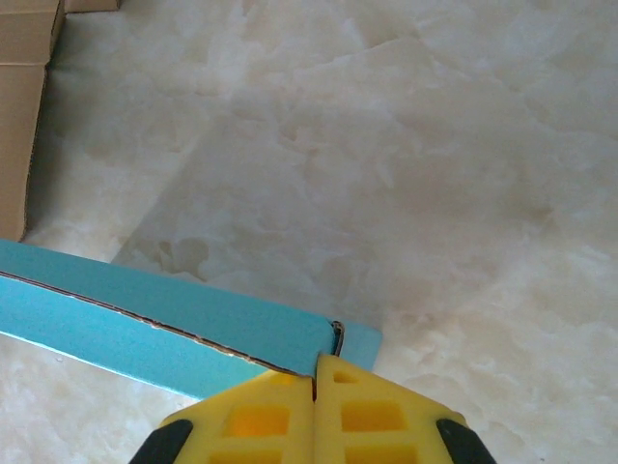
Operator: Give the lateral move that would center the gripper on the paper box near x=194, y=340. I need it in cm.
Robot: 2.9 to the left
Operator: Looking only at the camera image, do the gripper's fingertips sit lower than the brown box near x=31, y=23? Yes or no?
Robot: yes
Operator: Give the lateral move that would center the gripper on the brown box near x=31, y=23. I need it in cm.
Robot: 23.3 to the left
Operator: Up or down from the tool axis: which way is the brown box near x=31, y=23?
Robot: up
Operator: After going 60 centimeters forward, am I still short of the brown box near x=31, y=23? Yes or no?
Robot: no
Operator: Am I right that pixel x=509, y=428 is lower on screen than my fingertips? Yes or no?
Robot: yes
